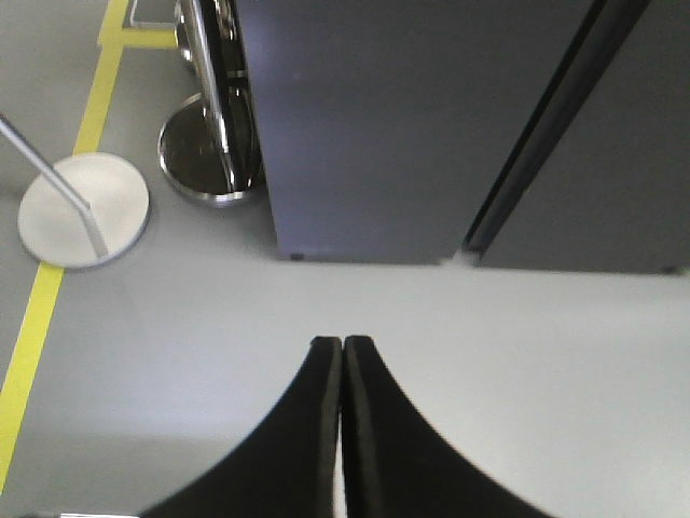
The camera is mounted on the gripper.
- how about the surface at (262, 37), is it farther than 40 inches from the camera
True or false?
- false
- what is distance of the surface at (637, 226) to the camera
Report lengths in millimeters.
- approx. 971 millimeters
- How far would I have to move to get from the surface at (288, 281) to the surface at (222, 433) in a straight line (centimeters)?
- approx. 32.7 centimeters
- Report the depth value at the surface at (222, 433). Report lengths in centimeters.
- approx. 101.1 centimeters
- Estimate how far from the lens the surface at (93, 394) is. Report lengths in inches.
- approx. 40.9 inches
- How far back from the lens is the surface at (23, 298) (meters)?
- approx. 1.126 meters
